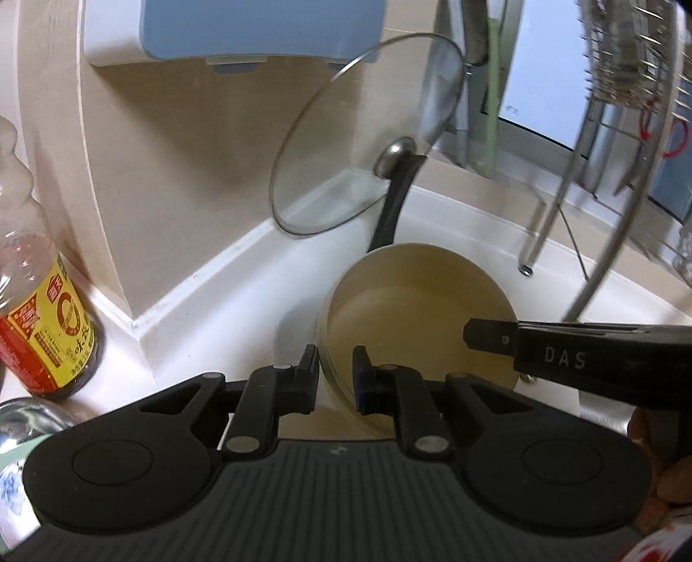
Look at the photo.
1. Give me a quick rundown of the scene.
A black gripper is in front of a beige pan with a dark handle, tipped up on a white countertop. A glass lid leans in the corner behind it, and a bottle with a red and yellow label stands on the left. A blue and white box is mounted on the tiled wall above, and a metal wire rack is on the right.
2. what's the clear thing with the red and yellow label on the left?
A plastic bottle
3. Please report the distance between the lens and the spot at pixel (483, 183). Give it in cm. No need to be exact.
51
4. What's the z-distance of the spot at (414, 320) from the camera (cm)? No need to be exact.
20
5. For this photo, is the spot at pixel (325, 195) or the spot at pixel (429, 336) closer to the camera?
spot at pixel (429, 336)
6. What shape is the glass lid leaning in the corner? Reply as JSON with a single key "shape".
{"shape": "round"}
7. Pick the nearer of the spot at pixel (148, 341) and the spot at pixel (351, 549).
spot at pixel (351, 549)
